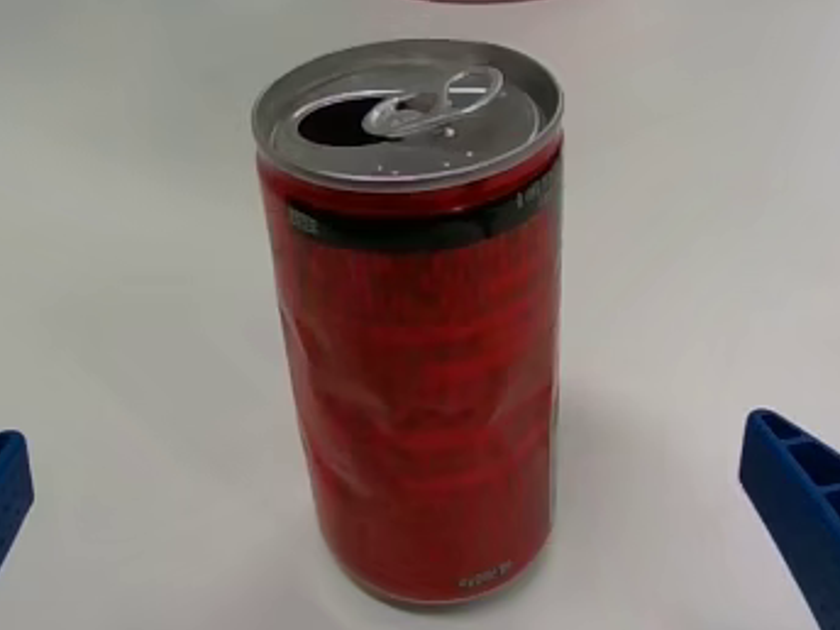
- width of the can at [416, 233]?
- Something like 4.9 cm.
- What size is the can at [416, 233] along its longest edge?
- It's 10.9 cm long.
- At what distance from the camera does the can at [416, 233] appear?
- 14.5 cm, roughly.
